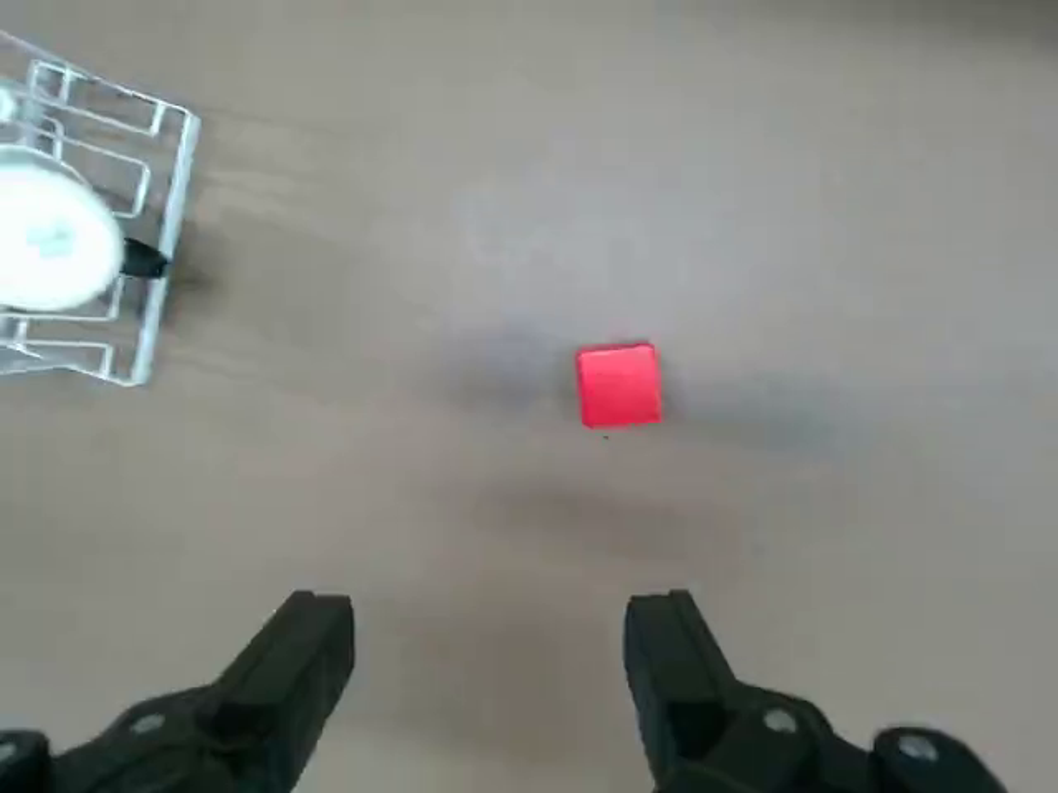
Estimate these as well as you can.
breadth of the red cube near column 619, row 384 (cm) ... 5.1
